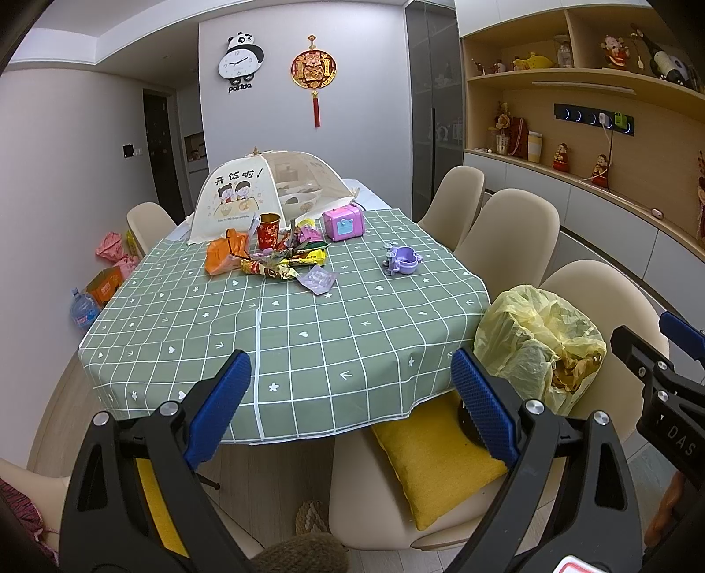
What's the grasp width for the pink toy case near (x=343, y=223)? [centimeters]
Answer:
roughly 10.4 cm
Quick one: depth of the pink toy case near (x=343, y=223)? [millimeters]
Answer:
roughly 688 mm
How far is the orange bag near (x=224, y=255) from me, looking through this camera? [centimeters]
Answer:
roughly 60.2 cm
